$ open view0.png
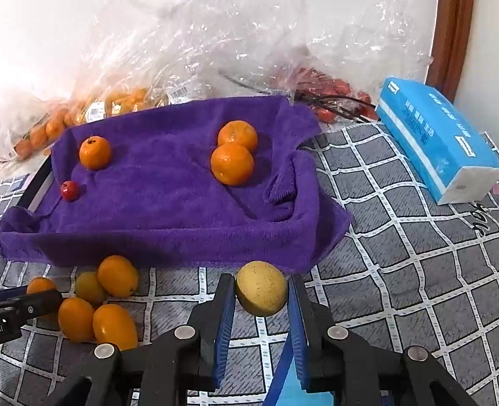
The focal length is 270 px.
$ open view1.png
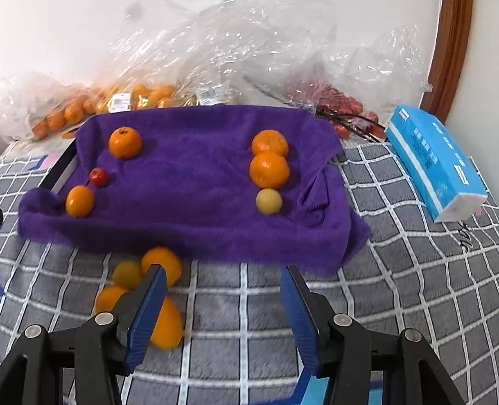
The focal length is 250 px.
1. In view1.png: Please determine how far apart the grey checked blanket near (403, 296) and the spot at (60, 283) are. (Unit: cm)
31.5
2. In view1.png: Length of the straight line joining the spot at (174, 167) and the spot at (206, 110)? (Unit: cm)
9.7
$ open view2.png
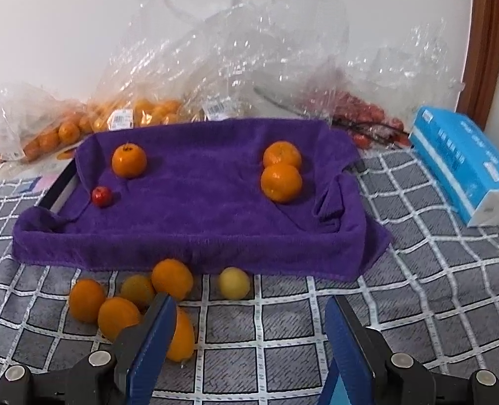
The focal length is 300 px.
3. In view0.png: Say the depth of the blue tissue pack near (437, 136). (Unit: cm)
19.7
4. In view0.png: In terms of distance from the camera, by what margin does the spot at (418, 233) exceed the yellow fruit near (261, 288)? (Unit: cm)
8.6
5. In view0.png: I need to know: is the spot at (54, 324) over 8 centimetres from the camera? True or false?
True
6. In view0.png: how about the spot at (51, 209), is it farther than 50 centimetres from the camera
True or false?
False
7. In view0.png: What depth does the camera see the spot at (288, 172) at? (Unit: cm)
21.7
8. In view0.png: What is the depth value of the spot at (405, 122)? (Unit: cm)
24.3
